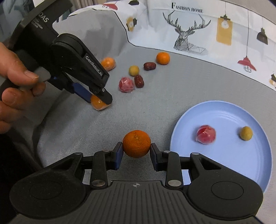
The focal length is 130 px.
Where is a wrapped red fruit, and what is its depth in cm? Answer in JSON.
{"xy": [206, 134], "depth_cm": 17.3}
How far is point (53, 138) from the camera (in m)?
0.220
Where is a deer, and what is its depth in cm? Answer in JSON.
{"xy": [189, 30], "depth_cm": 37.8}
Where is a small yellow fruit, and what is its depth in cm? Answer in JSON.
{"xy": [246, 133], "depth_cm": 16.7}
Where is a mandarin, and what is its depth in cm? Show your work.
Location: (136, 143)
Edge pixels: (136, 129), (136, 158)
Size in pixels = 158 - 129 = 29 px
True size ≈ 3.1 cm
Depth = focal length · true size / size in pixels = 130 · 3.1 / 29 = 13.9 cm
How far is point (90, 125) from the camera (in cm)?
23.2
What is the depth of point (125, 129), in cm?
22.1
